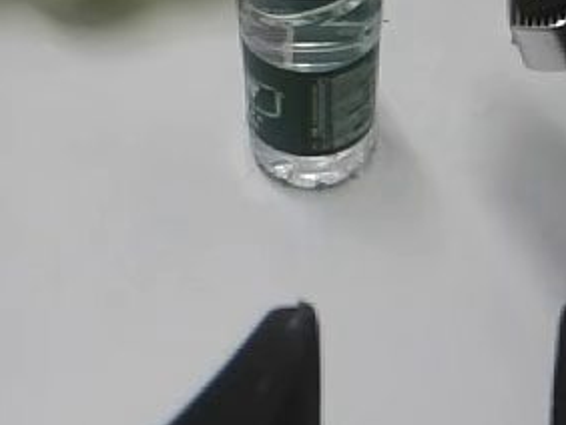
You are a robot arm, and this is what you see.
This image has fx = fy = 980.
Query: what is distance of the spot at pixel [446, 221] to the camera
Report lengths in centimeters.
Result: 44.0cm
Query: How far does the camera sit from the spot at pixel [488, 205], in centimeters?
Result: 44.4cm
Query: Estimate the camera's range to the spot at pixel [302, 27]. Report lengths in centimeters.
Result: 37.6cm
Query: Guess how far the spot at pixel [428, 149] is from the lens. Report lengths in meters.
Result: 0.466m
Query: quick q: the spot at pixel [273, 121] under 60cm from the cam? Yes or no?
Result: yes
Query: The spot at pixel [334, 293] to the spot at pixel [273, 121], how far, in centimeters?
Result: 7.7cm
